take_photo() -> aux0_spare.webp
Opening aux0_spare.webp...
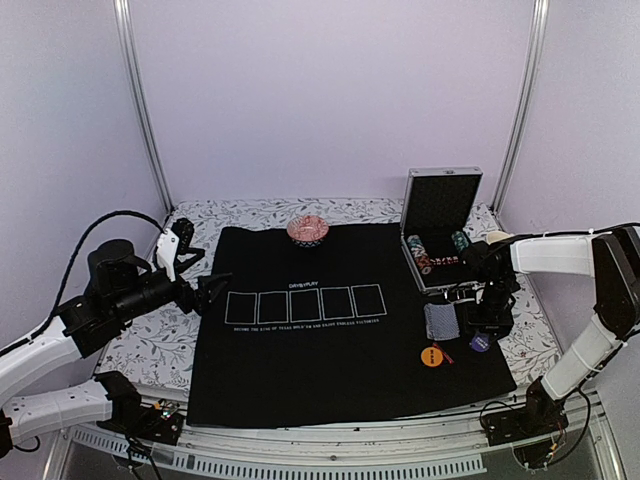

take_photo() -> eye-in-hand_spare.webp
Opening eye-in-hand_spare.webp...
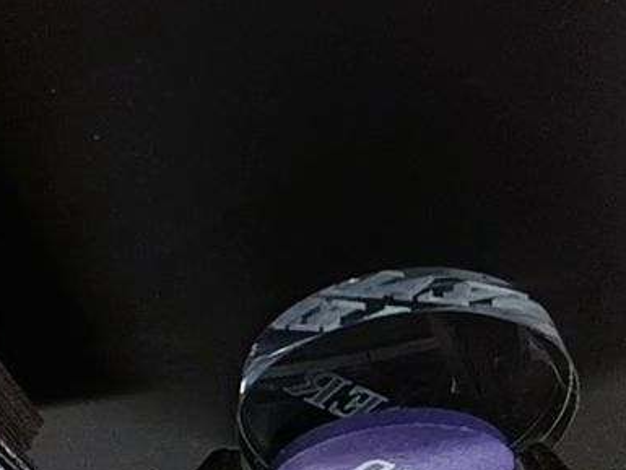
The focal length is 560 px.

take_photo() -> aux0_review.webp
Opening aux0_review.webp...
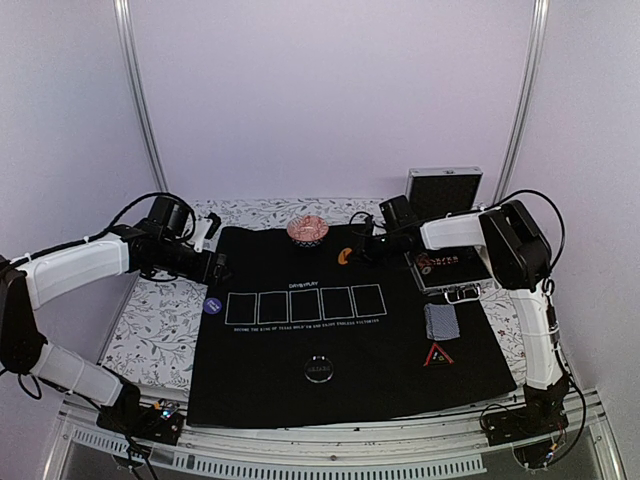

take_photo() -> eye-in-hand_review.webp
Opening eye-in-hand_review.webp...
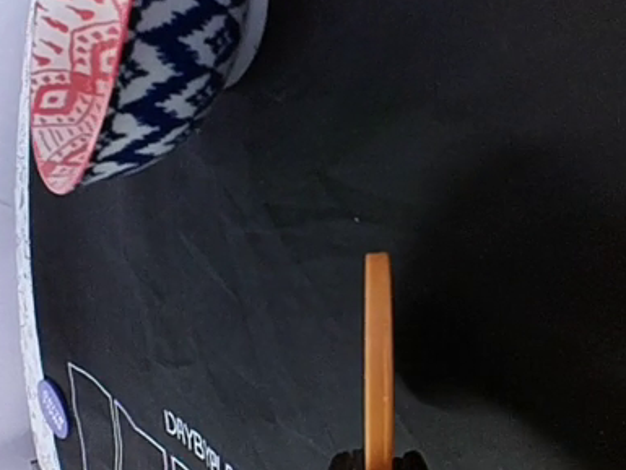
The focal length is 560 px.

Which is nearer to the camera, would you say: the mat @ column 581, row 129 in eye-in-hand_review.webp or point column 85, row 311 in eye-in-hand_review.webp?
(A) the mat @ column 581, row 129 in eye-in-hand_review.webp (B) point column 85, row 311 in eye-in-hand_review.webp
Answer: A
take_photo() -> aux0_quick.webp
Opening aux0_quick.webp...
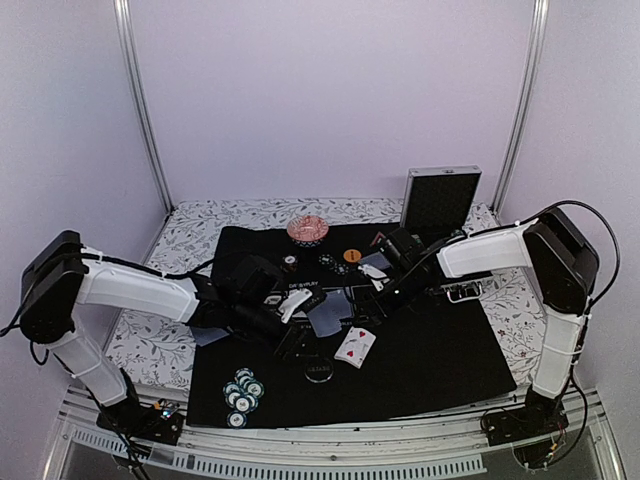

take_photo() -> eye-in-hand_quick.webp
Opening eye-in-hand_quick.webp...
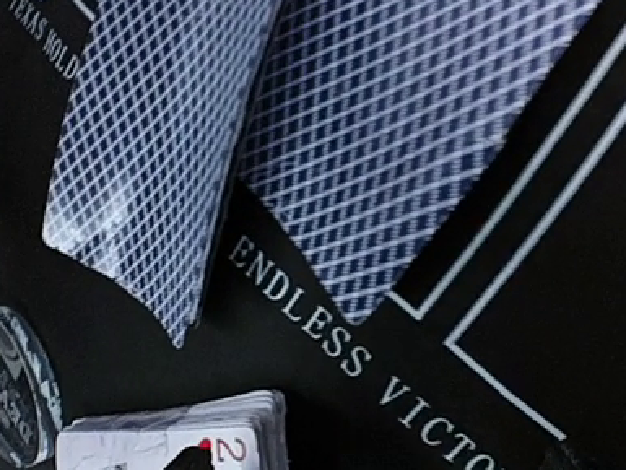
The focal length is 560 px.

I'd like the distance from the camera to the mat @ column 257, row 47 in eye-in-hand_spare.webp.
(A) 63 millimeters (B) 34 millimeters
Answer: A
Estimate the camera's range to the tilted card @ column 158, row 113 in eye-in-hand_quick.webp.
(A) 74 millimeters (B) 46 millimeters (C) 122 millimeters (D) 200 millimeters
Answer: C
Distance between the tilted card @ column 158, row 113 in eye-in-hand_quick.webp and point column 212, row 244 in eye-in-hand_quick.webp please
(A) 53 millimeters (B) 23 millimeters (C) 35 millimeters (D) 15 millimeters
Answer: C
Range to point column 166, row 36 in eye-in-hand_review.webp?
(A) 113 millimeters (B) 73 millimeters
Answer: A
